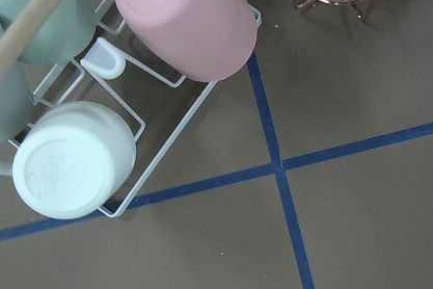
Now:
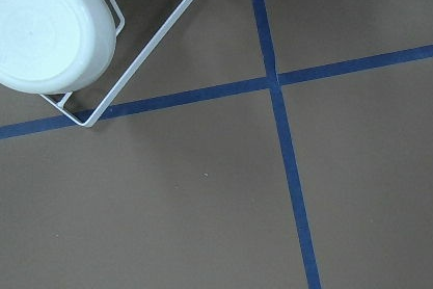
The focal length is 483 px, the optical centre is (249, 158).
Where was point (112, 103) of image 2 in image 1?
[137, 194]
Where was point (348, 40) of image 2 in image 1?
[344, 125]
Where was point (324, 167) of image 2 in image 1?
[329, 243]
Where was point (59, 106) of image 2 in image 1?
hidden
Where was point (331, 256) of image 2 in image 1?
out of view
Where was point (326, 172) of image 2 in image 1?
[331, 247]
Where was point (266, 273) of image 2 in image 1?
out of view
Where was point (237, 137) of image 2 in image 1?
[248, 219]
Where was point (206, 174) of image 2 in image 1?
[222, 254]
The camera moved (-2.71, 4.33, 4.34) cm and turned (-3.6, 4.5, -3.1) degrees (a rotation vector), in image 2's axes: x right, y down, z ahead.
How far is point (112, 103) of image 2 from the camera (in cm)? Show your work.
Same point in image 1: (137, 194)
Lens distortion: small
With the camera's turn undone = (137, 194) rotated by (3.6, -4.5, 3.1) degrees = (96, 157)
Shift in y = 157 - 103 = 54 px
Pixels from centre = 157 - 158 = -1 px
Depth = (focal length * move down - pixels from centre * move ahead) / shift = (483 * 4.33 - (-1) * 4.34) / 54 = (2091.39 - (-4.34)) / 54 = 2095.73 / 54 = 38.8 cm
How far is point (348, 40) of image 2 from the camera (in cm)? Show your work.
Same point in image 1: (344, 125)
Lens distortion: small
With the camera's turn undone = (344, 125) rotated by (3.6, -4.5, 3.1) degrees = (308, 99)
Shift in y = 99 - 40 = 59 px
Pixels from centre = 99 - 158 = -59 px
Depth = (focal length * move down - pixels from centre * move ahead) / shift = (483 * 4.33 - (-59) * 4.34) / 59 = (2091.39 - (-256.06)) / 59 = 2347.45 / 59 = 39.8 cm
